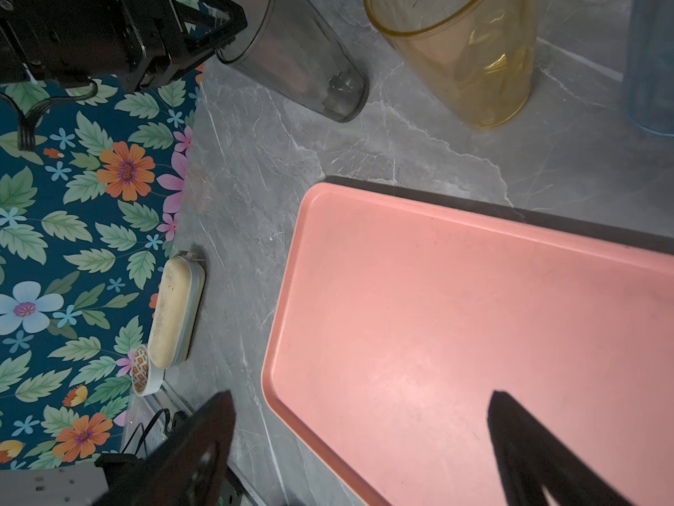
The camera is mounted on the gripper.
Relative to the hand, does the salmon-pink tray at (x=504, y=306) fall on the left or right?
Right, judging by the image.

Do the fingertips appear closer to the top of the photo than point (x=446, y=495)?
Yes.

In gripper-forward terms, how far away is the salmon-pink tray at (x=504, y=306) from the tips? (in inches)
About 4.7 inches, forward only.

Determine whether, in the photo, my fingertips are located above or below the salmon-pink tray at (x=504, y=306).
In the photo, the fingertips are below the salmon-pink tray at (x=504, y=306).

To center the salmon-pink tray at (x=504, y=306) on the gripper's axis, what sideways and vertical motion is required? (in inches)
Shift 4.6 inches to the right and 2.0 inches down.

